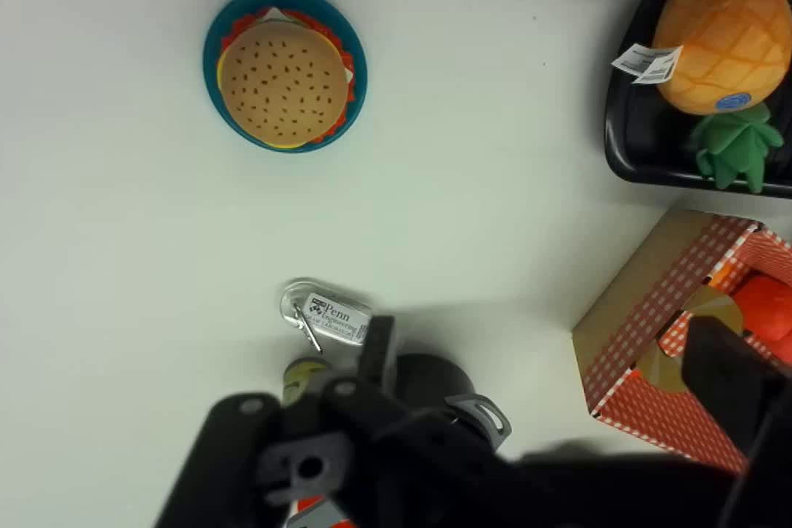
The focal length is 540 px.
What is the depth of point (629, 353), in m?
0.41
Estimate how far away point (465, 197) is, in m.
0.41
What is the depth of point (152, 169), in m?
0.36
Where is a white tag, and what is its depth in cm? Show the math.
Position in the image: (648, 63)
Opposite edges: (611, 62), (674, 65)
Size in the image = √((674 − 611)² + (65 − 62)²) = 63 px
Actual size ≈ 3.5 cm
Depth = focal length × actual size / size in the image = 540 × 3.5 / 63 = 30.0 cm
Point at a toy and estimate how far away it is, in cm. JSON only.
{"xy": [733, 34], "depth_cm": 30.1}
